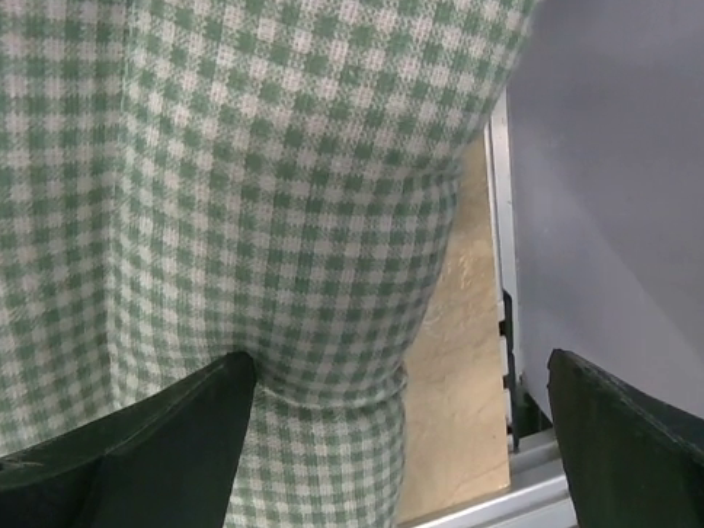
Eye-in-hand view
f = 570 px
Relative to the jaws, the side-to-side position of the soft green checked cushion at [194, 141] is 4 centimetres to the left.
